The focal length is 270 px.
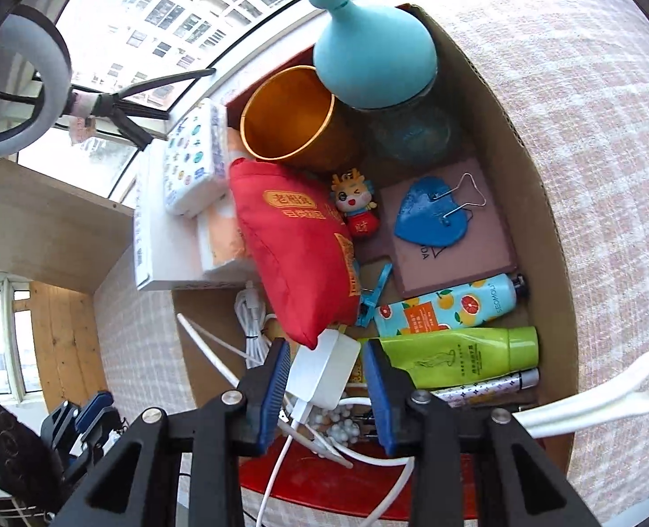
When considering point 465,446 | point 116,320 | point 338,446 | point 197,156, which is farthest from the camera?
point 116,320

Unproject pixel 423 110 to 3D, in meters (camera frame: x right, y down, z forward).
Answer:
(0.056, -0.088, 0.132)

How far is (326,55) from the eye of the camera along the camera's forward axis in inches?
4.19

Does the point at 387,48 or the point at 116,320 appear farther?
the point at 116,320

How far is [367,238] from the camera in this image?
20.6cm

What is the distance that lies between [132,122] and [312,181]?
0.866 ft

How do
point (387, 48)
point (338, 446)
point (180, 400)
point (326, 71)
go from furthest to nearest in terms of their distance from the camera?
point (180, 400) → point (338, 446) → point (326, 71) → point (387, 48)

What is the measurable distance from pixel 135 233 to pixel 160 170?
52mm

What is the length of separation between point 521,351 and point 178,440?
177 millimetres

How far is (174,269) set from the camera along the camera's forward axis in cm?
17.0

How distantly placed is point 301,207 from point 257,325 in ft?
0.399

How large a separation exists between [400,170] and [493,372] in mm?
156

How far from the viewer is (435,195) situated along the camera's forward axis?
177mm

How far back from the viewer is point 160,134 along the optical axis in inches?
15.03

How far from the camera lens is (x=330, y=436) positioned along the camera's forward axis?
0.182 m

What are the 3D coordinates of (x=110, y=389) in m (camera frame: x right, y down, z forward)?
(-0.684, 0.391, 0.603)

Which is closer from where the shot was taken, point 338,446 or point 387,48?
point 387,48

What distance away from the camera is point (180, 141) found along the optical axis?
0.164 meters

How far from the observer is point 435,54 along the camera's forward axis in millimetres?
98

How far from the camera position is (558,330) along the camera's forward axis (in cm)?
9.1

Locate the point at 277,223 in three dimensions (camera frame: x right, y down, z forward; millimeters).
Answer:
(-24, -20, 137)

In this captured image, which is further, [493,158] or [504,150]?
[493,158]

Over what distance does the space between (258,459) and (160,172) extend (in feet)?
0.843
